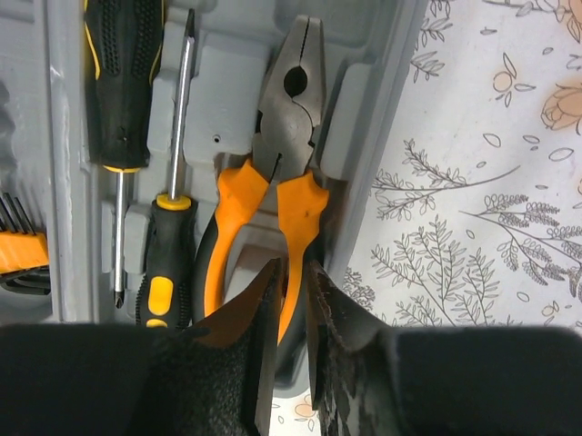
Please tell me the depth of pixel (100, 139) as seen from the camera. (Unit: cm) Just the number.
14.0

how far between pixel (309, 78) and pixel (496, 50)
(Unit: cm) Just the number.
7.7

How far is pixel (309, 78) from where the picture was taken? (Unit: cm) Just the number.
12.9

